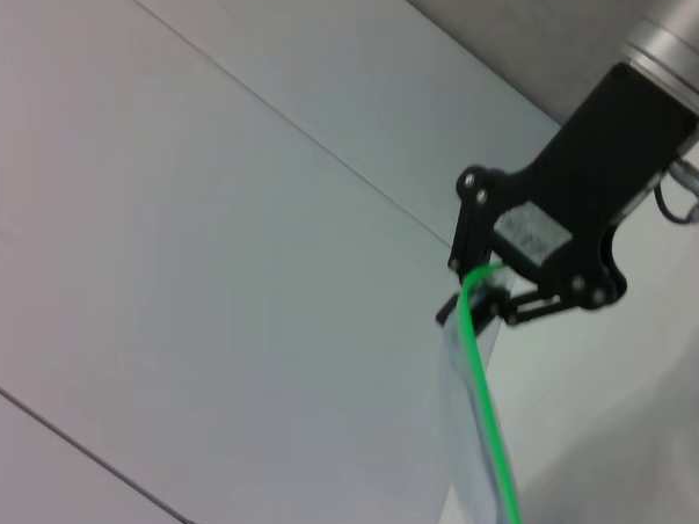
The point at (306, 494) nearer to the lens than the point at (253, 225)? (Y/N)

Y.

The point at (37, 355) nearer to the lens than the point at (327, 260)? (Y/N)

Y.

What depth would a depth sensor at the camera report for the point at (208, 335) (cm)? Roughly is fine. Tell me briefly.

Maybe 48 centimetres.

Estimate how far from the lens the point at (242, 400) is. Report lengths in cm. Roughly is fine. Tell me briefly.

Estimated at 47 centimetres.

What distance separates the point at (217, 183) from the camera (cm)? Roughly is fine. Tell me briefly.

Roughly 54 centimetres.

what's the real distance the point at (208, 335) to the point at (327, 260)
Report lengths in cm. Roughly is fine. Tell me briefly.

12 centimetres

